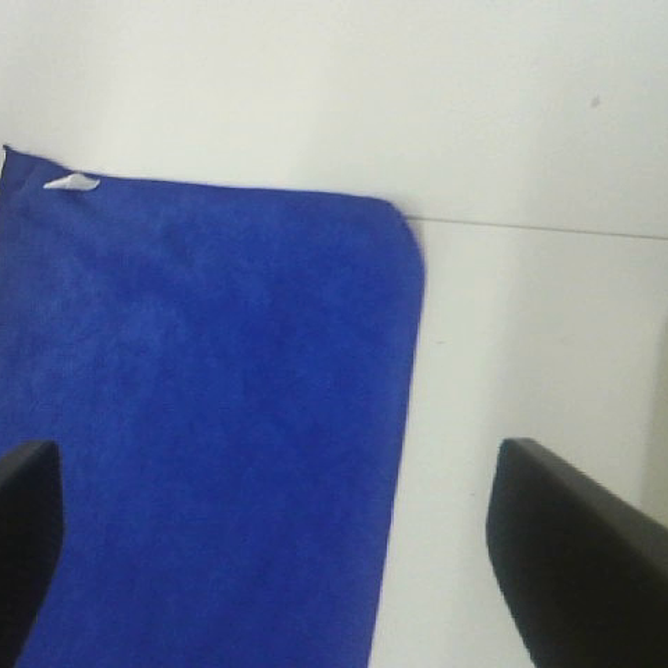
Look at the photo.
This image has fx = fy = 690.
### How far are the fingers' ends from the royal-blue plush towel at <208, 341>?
36.6 centimetres

